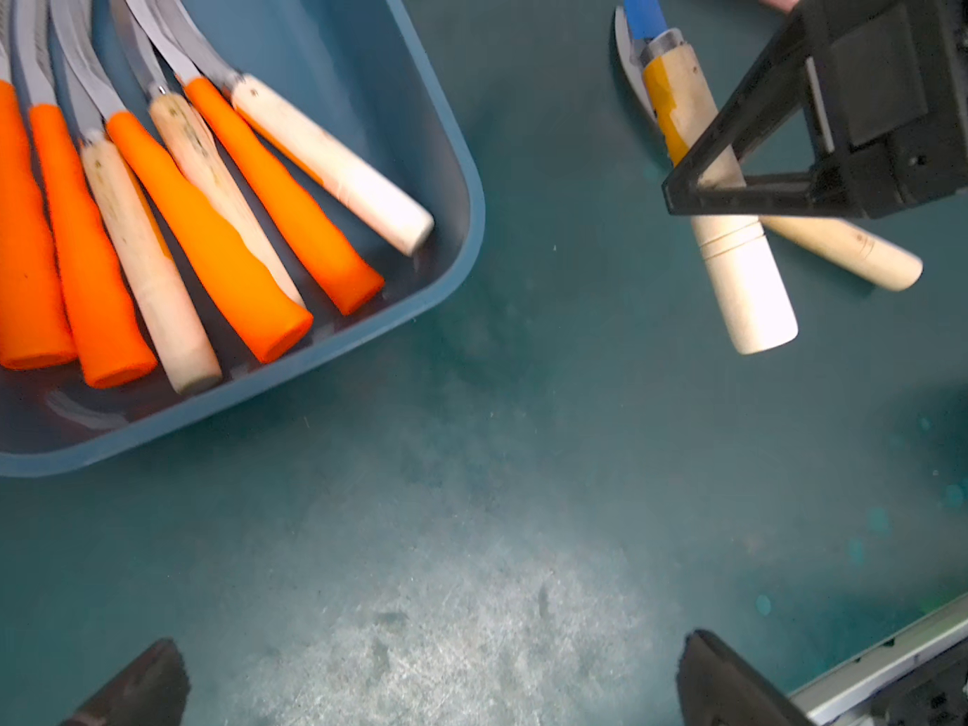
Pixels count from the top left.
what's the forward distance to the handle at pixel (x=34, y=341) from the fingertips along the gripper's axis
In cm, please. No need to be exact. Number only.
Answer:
15
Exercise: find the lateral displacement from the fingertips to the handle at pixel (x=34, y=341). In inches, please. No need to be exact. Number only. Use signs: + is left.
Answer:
7
